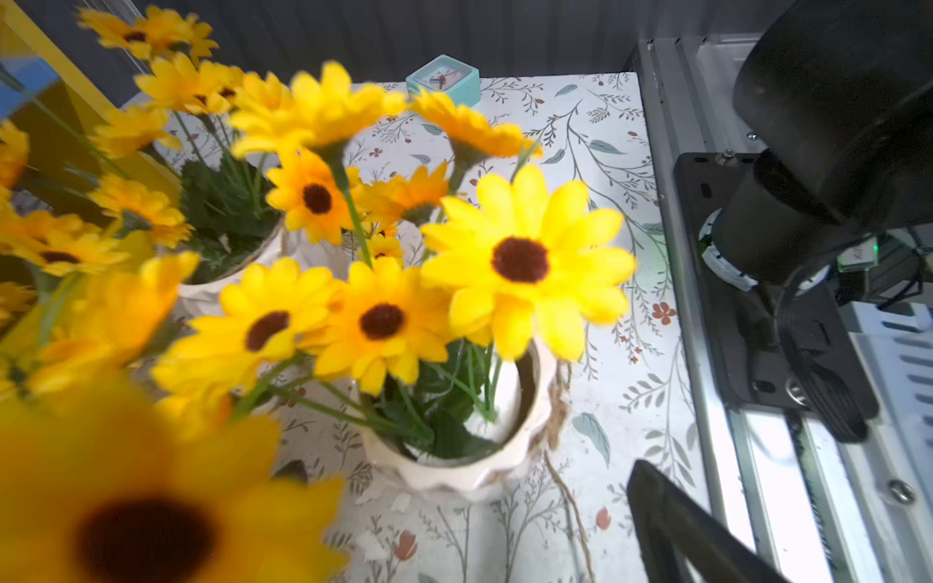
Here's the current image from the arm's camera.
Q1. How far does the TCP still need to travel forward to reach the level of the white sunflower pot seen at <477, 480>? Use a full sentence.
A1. Looking down the gripper's axis, the fingertips are behind the white sunflower pot seen at <477, 480> by 1.0 centimeters.

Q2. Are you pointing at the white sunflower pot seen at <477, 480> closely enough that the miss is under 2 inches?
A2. yes

